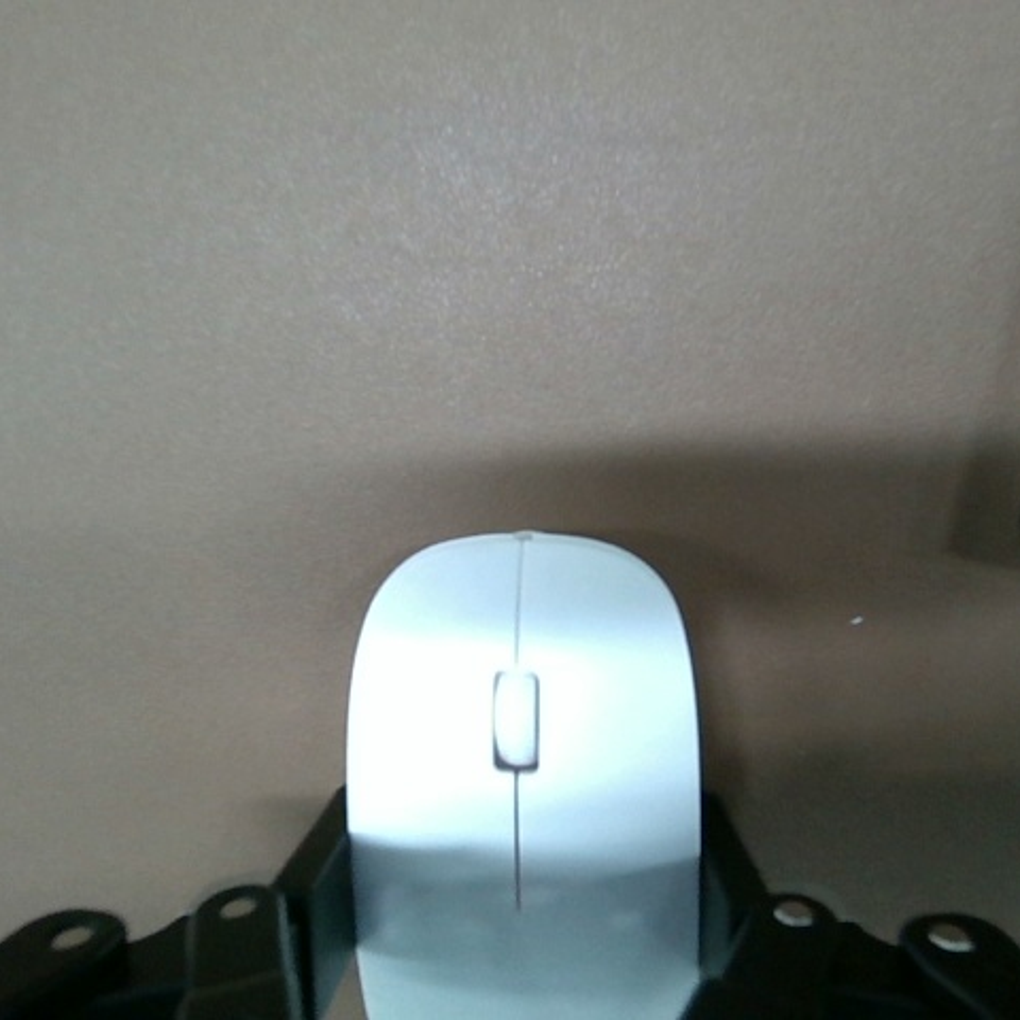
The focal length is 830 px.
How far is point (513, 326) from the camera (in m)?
0.140
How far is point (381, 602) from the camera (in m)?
0.138
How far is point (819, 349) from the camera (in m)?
0.136
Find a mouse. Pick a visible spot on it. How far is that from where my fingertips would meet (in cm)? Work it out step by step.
Where the fingertips would meet: at (528, 830), depth ≈ 16.4 cm
Mouse: at (523, 749), depth ≈ 13.2 cm
Forward = object depth - fingertip depth = 13.2 - 16.4 = -3.2 cm
Right of the fingertips ≈ 0.1 cm
Down from the fingertips ≈ -2.5 cm
Straight-line distance = sqrt(forward^2 + right^2 + down^2) = sqrt((-3.2)^2 + 0.1^2 + (-2.5)^2) = 4.1 cm
